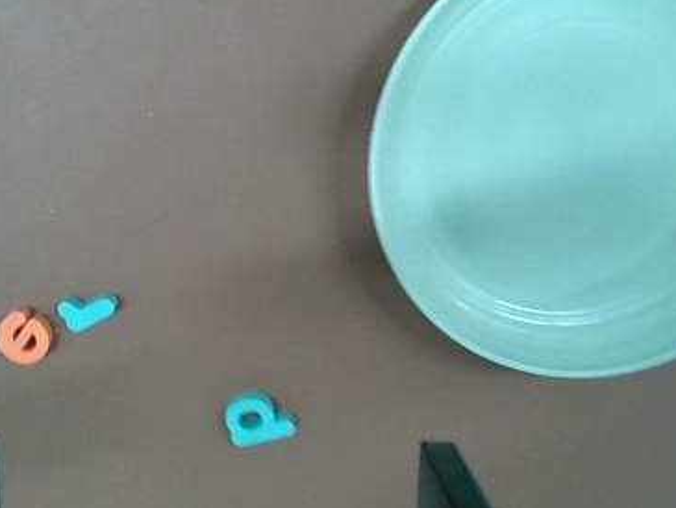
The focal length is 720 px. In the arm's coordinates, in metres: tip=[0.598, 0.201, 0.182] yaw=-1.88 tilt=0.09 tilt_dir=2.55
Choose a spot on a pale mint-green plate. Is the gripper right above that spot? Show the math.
Pale mint-green plate: at (600, 147)
Spot straight below the gripper: (244, 245)
Error right in the image ≈ 0.163 m
Error up in the image ≈ 0.047 m
Image right, in the arm's axes = (cos(yaw), sin(yaw)) = (cos(-1.88), sin(-1.88)) = (-0.304, -0.953)
Image up, in the arm's axes = (-sin(yaw), cos(yaw)) = (0.953, -0.304)
Move = error right × image right + error up × image up = 0.163 × (-0.304, -0.953) + 0.047 × (0.953, -0.304) = (-0.005, -0.170) m
Goal = tip + move = (0.598, 0.201) + (-0.005, -0.170) = (0.593, 0.031) m
Distance to move = √((-0.005)² + (-0.170)²) = 0.170 m
Lined up (within 0.02 m)? 0.170 ≥ 0.02, so no
